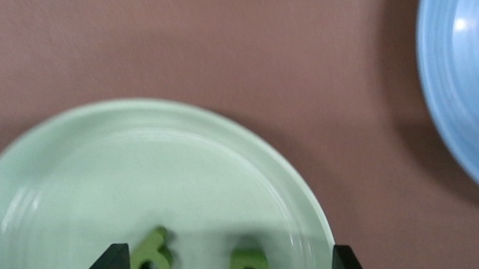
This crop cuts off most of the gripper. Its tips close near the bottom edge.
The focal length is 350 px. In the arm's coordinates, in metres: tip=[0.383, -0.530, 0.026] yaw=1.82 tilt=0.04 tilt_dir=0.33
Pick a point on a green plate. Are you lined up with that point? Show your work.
Green plate: pixel (97, 166)
Where the gripper would land: (234, 236)
Offset right in the picture ≈ -0.075 m
Offset up in the picture ≈ 0.043 m
Picture right, in the arm's axes = (cos(yaw), sin(yaw)) = (cos(1.82), sin(1.82)) = (-0.247, 0.969)
Picture up, in the arm's axes = (-sin(yaw), cos(yaw)) = (-0.969, -0.247)
Move = offset right × picture right + offset up × picture up = -0.075 × (-0.247, 0.969) + 0.043 × (-0.969, -0.247) = (-0.023, -0.083) m
Target = tip + move = (0.383, -0.530) + (-0.023, -0.083) = (0.360, -0.613) m
Length of the move = √((-0.023)² + (-0.083)²) = 0.086 m
Lined up (within 0.02 m)? 0.086 ≥ 0.02, so no
